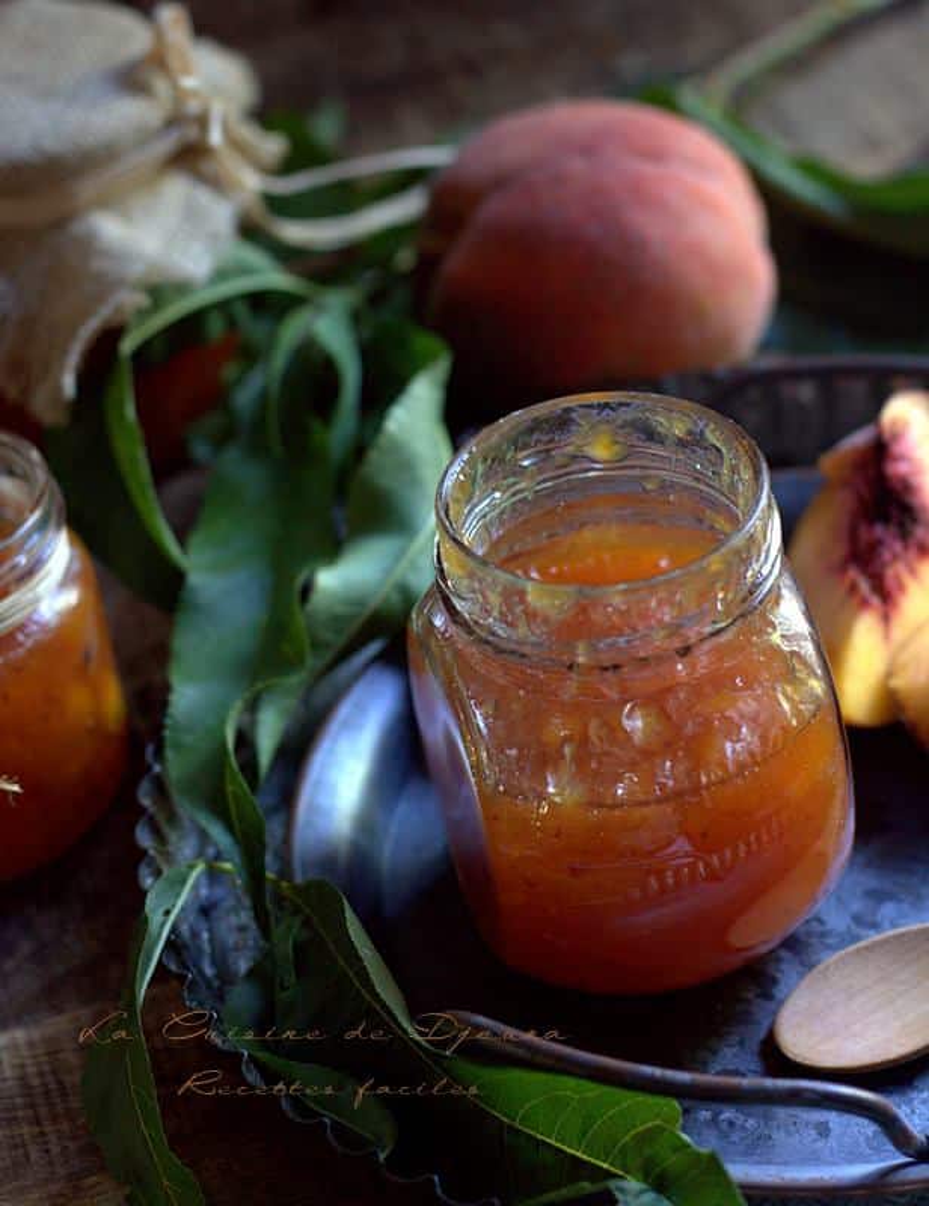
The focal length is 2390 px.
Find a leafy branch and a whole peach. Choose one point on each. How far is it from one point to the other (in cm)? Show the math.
Leafy branch: at (243, 689), depth ≈ 46.7 cm
Whole peach: at (594, 249), depth ≈ 54.6 cm
Offset across the image ≈ 12.2 cm
Depth offset = 54.6 − 46.7 = 7.9 cm
Total distance = √(offset across the image² + depth offset²) = √(12.2² + 7.9²) = 14.5 cm
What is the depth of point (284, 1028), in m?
0.409
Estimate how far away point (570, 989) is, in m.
0.424
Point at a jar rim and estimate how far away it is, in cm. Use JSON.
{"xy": [599, 400], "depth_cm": 42.5}
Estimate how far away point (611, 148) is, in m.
0.560
